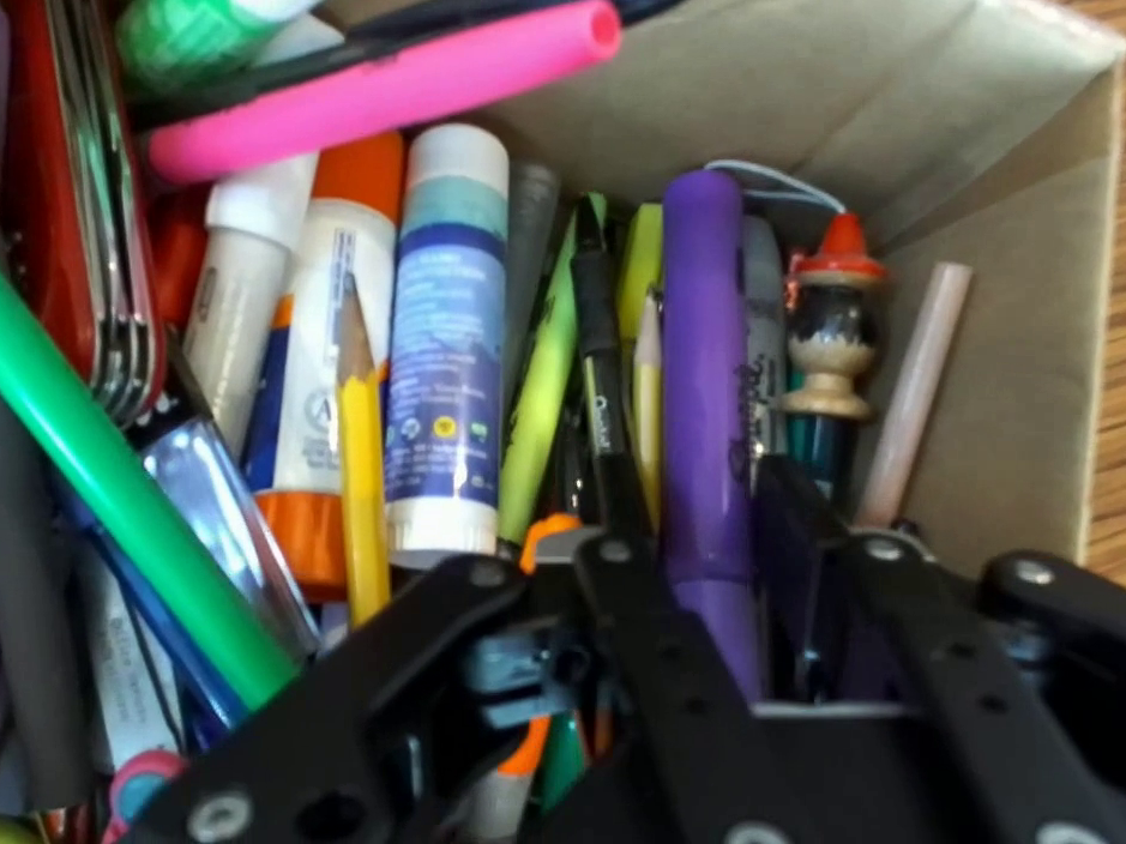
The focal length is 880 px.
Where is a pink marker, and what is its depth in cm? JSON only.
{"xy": [391, 88], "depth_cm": 13.1}
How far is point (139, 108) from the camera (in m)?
0.169
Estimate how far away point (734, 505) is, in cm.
17.1
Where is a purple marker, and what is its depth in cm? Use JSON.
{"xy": [704, 377], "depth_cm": 17.9}
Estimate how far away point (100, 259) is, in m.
0.139
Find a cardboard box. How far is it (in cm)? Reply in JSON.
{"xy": [1022, 377], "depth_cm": 15.6}
